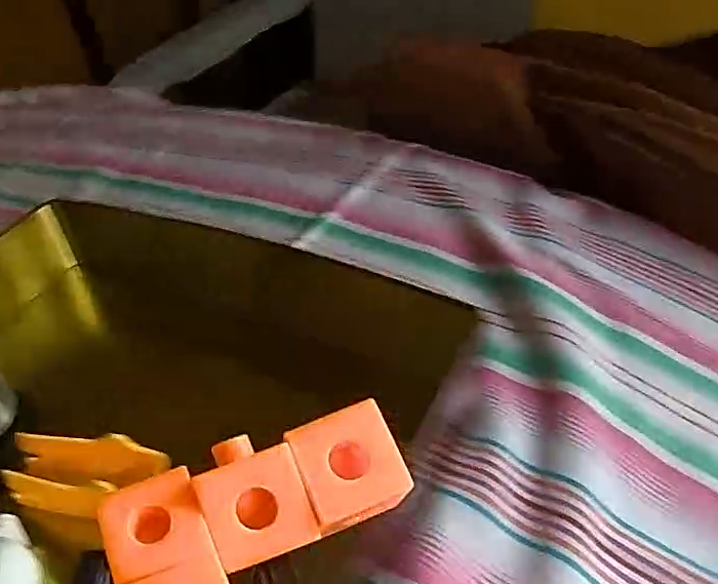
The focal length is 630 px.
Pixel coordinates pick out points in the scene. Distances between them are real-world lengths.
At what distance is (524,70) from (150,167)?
0.30 metres

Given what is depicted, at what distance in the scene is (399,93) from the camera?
0.46 m

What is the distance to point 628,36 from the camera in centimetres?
77.3

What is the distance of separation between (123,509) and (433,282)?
0.25 m

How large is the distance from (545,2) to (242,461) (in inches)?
34.79

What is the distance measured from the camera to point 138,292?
1.154 feet

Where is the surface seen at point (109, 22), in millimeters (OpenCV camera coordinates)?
(-492, -606, 1205)

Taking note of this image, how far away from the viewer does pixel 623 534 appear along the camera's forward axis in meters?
0.23

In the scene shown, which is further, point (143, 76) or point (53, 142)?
point (143, 76)

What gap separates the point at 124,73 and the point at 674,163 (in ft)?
2.14

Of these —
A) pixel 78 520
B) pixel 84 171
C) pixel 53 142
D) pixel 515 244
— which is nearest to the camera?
pixel 78 520

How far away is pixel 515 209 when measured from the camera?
15.39 inches

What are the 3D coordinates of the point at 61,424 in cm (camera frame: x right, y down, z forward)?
(-14.4, 6.3, 27.7)

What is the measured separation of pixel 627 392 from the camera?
278 mm

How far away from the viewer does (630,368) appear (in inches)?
11.44

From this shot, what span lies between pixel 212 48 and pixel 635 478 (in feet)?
2.53

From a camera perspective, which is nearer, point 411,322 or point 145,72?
point 411,322

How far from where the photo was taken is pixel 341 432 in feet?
0.40

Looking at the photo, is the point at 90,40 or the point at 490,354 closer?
the point at 490,354

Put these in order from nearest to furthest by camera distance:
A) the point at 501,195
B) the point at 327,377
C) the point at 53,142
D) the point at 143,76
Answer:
the point at 327,377
the point at 501,195
the point at 53,142
the point at 143,76

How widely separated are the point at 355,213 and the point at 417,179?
5.8cm

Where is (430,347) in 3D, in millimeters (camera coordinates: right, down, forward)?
(31, 23, 267)

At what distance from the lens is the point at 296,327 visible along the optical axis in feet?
1.01
